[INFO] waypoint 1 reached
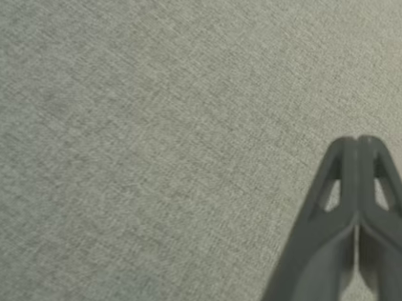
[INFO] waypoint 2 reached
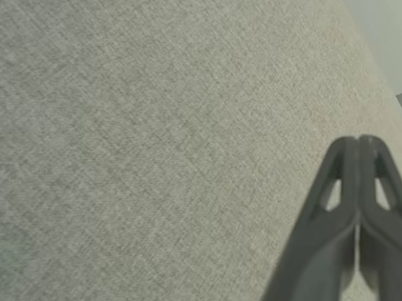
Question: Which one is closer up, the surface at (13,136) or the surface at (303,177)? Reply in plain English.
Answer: In the comparison between the surface at (13,136) and the surface at (303,177), the closer to the camera is the surface at (13,136).

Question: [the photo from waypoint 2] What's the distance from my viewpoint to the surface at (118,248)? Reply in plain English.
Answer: Seen from the camera, the surface at (118,248) lies at a depth of 17.7 centimetres.

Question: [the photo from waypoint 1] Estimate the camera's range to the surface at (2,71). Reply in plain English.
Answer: Along the camera's viewing axis, the surface at (2,71) is 16.9 centimetres out.

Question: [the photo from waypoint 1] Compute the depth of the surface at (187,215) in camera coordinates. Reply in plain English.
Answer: Along the camera's viewing axis, the surface at (187,215) is 17.2 centimetres out.

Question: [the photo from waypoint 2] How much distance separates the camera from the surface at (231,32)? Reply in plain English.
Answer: The estimated depth of the surface at (231,32) from the camera is 25.3 centimetres.

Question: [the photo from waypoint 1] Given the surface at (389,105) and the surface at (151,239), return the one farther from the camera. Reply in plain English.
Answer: Of the surface at (389,105) and the surface at (151,239), the one sitting further away is the surface at (389,105).

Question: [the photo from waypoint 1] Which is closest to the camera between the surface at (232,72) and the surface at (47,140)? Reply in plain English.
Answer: Between the surface at (232,72) and the surface at (47,140), the lens is nearest to the surface at (47,140).

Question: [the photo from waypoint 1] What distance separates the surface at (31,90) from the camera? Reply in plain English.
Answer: Along the camera's viewing axis, the surface at (31,90) is 17.0 centimetres out.

